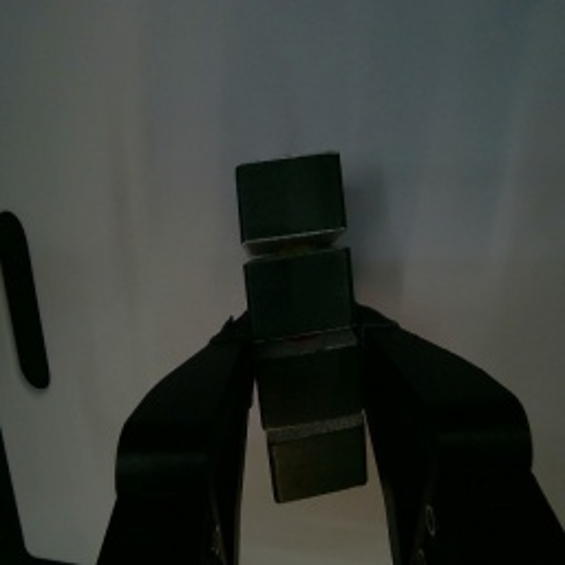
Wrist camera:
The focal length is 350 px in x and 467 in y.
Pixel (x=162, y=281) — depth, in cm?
18.0 centimeters

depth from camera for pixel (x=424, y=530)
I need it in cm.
8.1 centimeters

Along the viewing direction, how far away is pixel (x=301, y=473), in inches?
4.3 inches

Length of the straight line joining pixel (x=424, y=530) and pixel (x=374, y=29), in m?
0.137 meters

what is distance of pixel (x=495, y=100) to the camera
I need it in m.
0.138 meters

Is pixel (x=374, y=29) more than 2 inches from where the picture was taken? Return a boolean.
true

